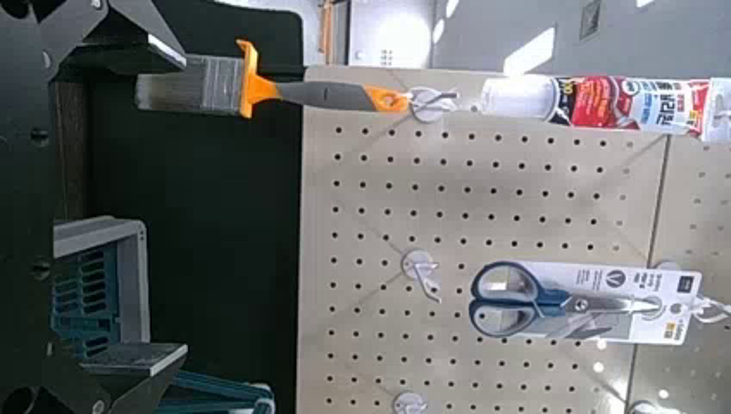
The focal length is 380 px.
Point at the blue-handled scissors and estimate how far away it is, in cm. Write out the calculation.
Position in the image: (514, 301)
Opposite edges: (473, 300), (647, 300)
Span in the image = 647 - 473 = 174 px
True span: about 16.1 cm
Depth = focal length * true span / span in the image = 380 * 16.1 / 174 = 35.2 cm
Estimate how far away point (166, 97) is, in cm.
30.8
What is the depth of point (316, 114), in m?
0.41
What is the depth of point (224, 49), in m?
0.45
